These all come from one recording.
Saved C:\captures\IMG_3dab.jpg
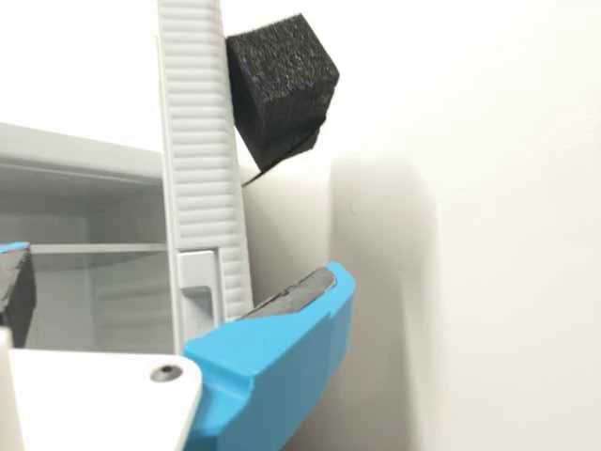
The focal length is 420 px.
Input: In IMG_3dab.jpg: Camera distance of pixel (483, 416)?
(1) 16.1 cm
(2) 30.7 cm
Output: (1)
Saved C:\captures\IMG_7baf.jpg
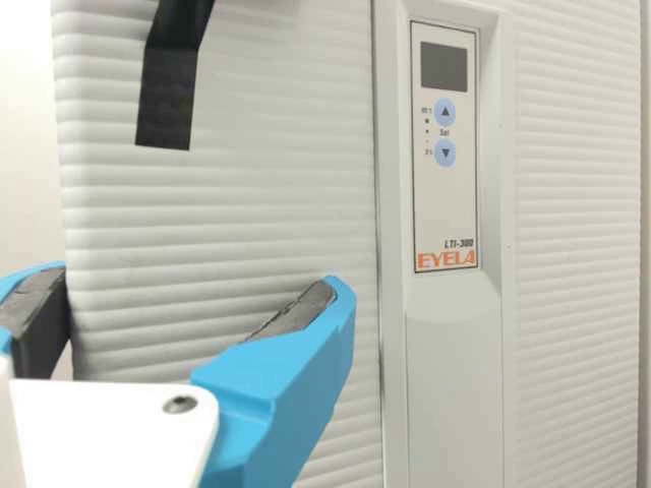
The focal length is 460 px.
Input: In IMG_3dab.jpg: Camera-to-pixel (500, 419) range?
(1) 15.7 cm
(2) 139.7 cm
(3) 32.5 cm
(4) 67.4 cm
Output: (1)
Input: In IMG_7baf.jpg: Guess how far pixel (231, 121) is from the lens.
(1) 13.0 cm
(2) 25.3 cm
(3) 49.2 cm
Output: (1)
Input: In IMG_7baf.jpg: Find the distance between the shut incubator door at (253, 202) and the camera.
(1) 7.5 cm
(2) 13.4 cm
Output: (2)
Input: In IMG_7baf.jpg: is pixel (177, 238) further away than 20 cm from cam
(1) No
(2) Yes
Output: (1)
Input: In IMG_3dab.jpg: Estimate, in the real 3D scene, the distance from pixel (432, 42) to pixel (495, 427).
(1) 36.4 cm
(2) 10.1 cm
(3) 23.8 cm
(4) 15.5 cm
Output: (4)
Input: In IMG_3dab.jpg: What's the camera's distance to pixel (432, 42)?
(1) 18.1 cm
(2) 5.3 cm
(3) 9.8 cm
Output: (1)
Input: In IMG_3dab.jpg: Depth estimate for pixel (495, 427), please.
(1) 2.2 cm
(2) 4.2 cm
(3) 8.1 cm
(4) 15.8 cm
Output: (4)
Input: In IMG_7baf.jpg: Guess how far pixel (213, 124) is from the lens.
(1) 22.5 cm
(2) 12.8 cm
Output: (2)
